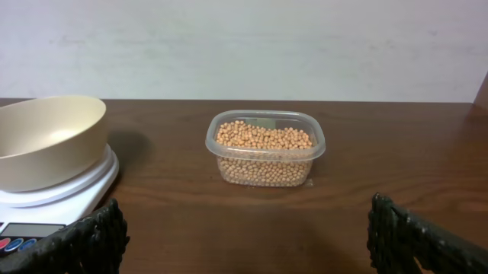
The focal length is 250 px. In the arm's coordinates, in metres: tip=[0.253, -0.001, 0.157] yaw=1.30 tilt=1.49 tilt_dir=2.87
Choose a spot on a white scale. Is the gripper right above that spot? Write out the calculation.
White scale: at (69, 199)
Where the gripper would land: below the image
Offset right in the image ~ -0.217 m
Offset up in the image ~ 0.160 m
Image right, in the arm's axes = (cos(yaw), sin(yaw)) = (cos(1.30), sin(1.30)) = (0.267, 0.964)
Image up, in the arm's axes = (-sin(yaw), cos(yaw)) = (-0.964, 0.267)
Move = offset right * image right + offset up * image up = -0.217 * (0.267, 0.964) + 0.160 * (-0.964, 0.267) = (-0.212, -0.166) m
Goal = tip + move = (0.253, -0.001) + (-0.212, -0.166) = (0.041, -0.167) m
Length of the move = sqrt((-0.212)**2 + (-0.166)**2) = 0.269 m
Lined up (within 0.02 m)? 0.269 >= 0.02, so no
